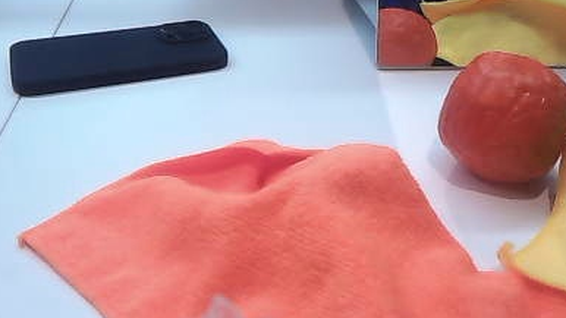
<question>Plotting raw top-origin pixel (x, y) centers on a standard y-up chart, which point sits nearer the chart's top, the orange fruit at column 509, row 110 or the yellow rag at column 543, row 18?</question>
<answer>The orange fruit.</answer>
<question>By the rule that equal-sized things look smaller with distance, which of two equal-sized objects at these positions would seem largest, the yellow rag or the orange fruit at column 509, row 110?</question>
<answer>The orange fruit.</answer>
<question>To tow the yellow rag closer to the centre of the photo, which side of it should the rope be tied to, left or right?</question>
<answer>Left.</answer>
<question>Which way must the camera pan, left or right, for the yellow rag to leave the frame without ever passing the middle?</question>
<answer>Left.</answer>
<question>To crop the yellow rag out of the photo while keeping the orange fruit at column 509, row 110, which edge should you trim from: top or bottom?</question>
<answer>Top.</answer>
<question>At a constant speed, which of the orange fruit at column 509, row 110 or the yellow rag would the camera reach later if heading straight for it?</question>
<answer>The yellow rag.</answer>
